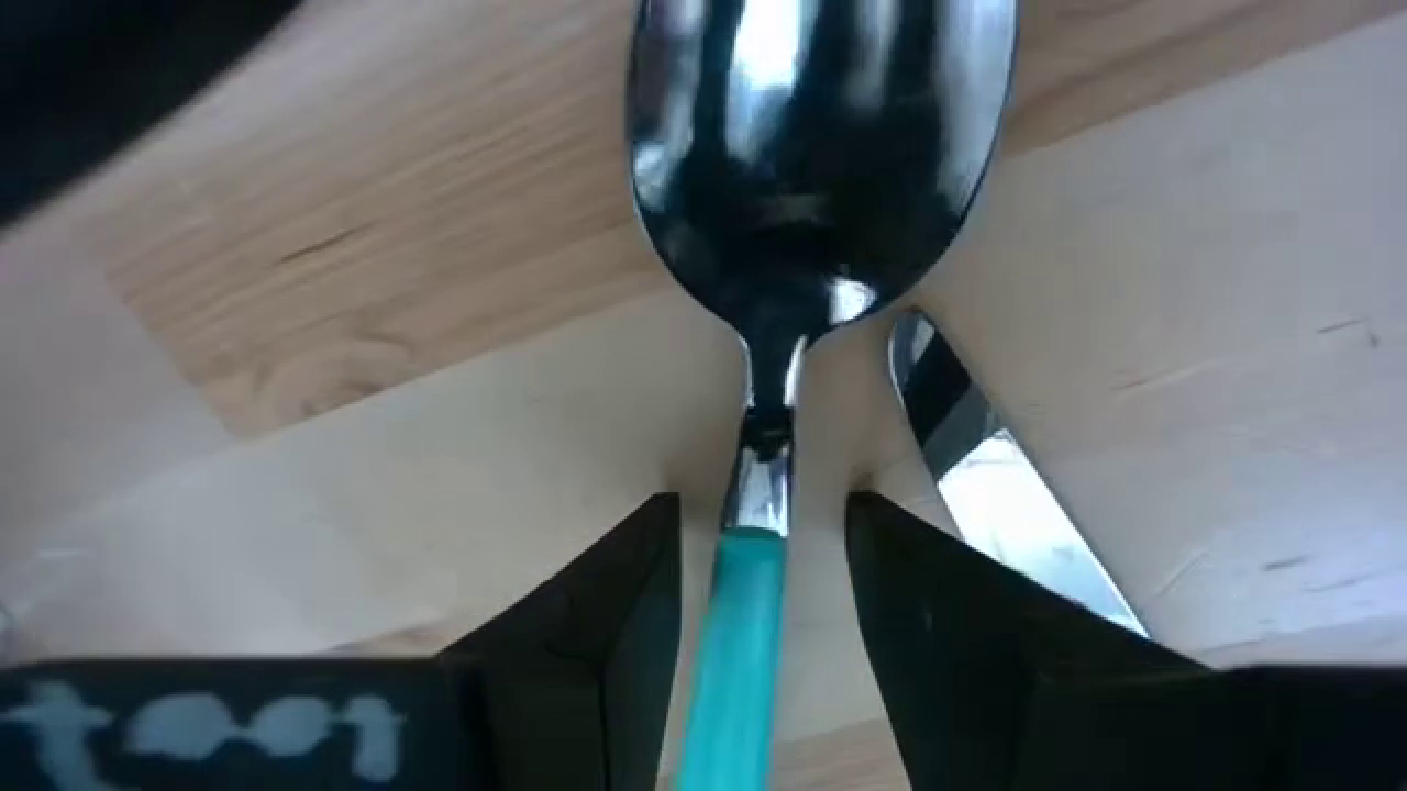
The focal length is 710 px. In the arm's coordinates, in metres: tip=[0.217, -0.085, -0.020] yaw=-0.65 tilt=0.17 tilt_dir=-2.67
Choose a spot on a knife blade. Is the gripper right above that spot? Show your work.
Knife blade: at (966, 475)
Spot straight below the gripper: (774, 526)
Offset right in the picture ≈ 0.027 m
Offset up in the picture ≈ 0.011 m
Picture right, in the arm's axes = (cos(yaw), sin(yaw)) = (cos(-0.65), sin(-0.65)) = (0.796, -0.605)
Picture up, in the arm's axes = (-sin(yaw), cos(yaw)) = (0.605, 0.796)
Move = offset right × picture right + offset up × picture up = 0.027 × (0.796, -0.605) + 0.011 × (0.605, 0.796) = (0.028, -0.008) m
Goal = tip + move = (0.217, -0.085) + (0.028, -0.008) = (0.245, -0.093) m
Length of the move = √(0.028² + (-0.008)²) = 0.029 m
Lined up (within 0.02 m)? 0.029 ≥ 0.02, so no
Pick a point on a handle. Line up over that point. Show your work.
Handle: at (744, 605)
Spot straight below the gripper: (774, 526)
Offset right in the picture ≈ -0.004 m
Offset up in the picture ≈ -0.006 m
Picture right, in the arm's axes = (cos(yaw), sin(yaw)) = (cos(-0.65), sin(-0.65)) = (0.796, -0.605)
Picture up, in the arm's axes = (-sin(yaw), cos(yaw)) = (0.605, 0.796)
Move = offset right × picture right + offset up × picture up = -0.004 × (0.796, -0.605) + (-0.006) × (0.605, 0.796) = (-0.007, -0.002) m
Goal = tip + move = (0.217, -0.085) + (-0.007, -0.002) = (0.210, -0.087) m
Length of the move = √((-0.007)² + (-0.002)²) = 0.007 m
Already lined up (within 0.02 m)? 0.007 < 0.02, so yes
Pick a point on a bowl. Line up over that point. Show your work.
Bowl: at (814, 132)
Spot straight below the gripper: (774, 526)
Offset right in the picture ≈ 0.002 m
Offset up in the picture ≈ 0.058 m
Picture right, in the arm's axes = (cos(yaw), sin(yaw)) = (cos(-0.65), sin(-0.65)) = (0.796, -0.605)
Picture up, in the arm's axes = (-sin(yaw), cos(yaw)) = (0.605, 0.796)
Move = offset right × picture right + offset up × picture up = 0.002 × (0.796, -0.605) + 0.058 × (0.605, 0.796) = (0.037, 0.045) m
Goal = tip + move = (0.217, -0.085) + (0.037, 0.045) = (0.254, -0.040) m
Length of the move = √(0.037² + 0.045²) = 0.058 m
Already lined up (within 0.02 m)? 0.058 ≥ 0.02, so no
